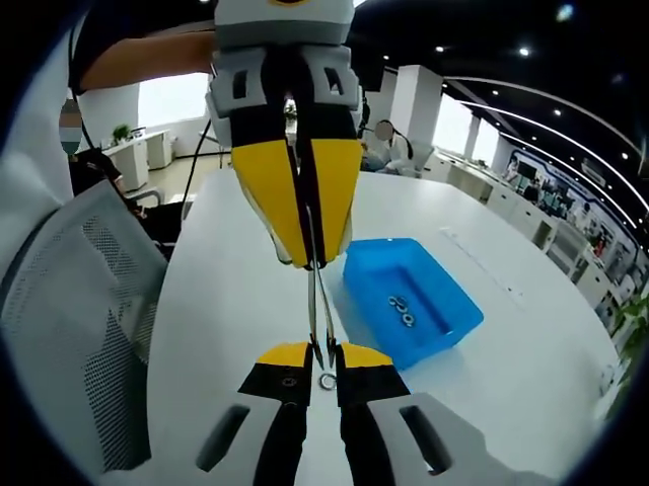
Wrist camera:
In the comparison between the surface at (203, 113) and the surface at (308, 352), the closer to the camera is the surface at (308, 352).
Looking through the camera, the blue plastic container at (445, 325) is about 23.6 cm away.
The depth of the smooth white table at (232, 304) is 22.7 cm.
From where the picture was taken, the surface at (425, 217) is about 53.6 cm away.
